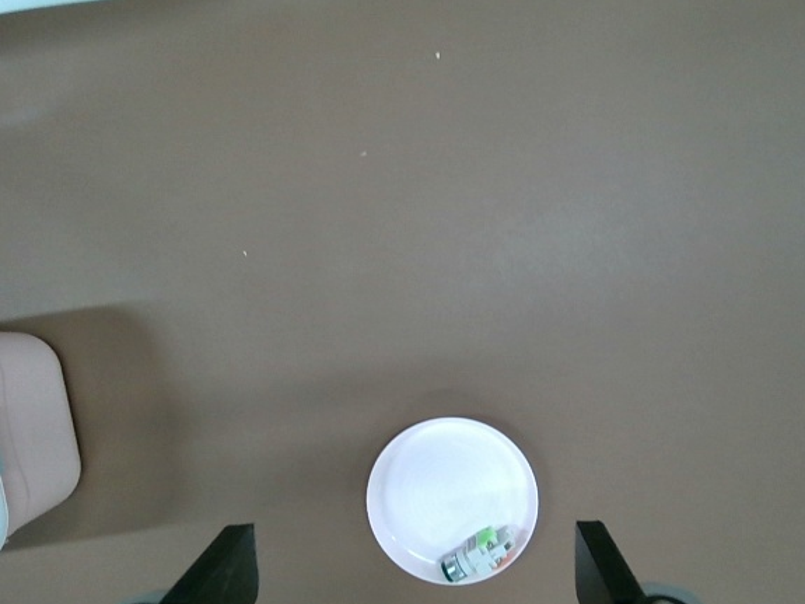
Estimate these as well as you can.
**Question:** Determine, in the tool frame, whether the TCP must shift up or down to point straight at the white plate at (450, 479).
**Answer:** Shift down.

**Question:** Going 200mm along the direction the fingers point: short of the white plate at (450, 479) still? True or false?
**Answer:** True

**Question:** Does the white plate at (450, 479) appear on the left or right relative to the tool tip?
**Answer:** The white plate at (450, 479)? right.

